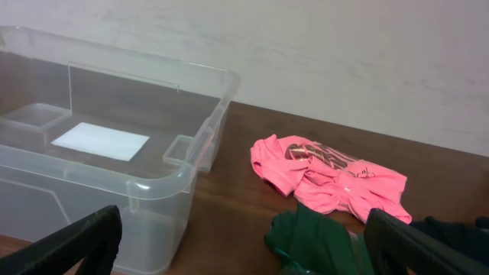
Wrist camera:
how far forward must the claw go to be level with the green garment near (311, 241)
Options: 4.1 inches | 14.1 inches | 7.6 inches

4.1 inches

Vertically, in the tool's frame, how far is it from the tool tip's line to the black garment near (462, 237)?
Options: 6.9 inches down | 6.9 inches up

6.9 inches down

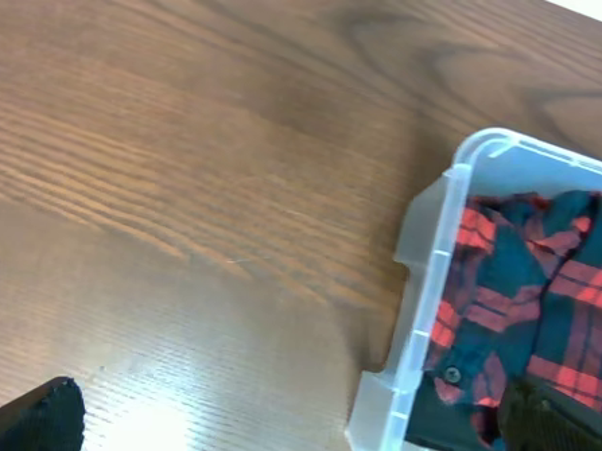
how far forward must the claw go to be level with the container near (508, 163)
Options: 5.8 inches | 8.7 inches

8.7 inches

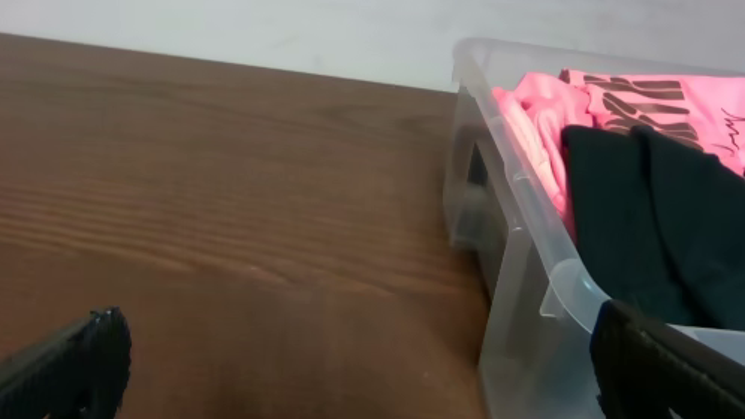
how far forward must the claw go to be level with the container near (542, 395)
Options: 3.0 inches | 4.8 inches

3.0 inches

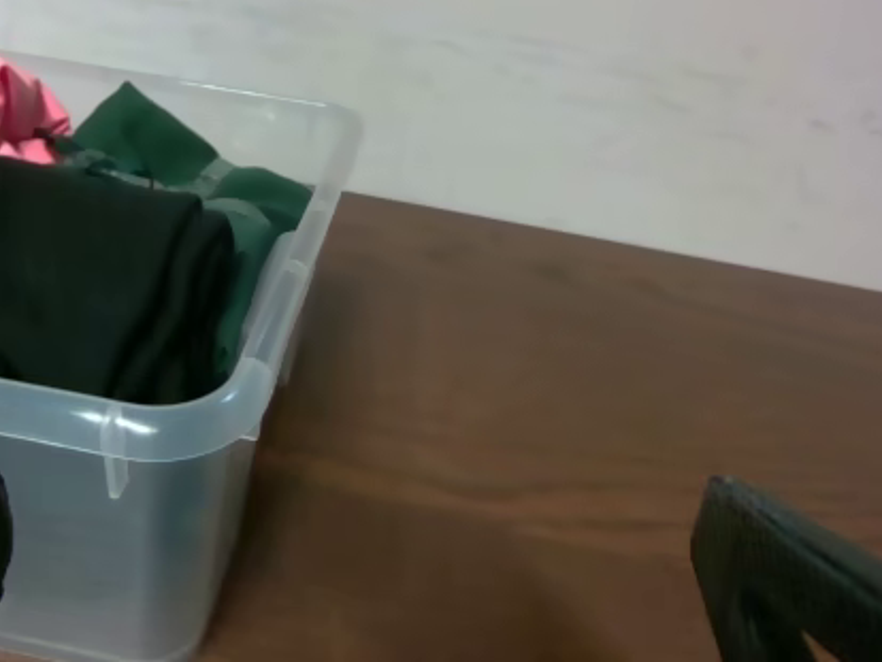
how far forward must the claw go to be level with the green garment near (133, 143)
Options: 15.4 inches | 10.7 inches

10.7 inches

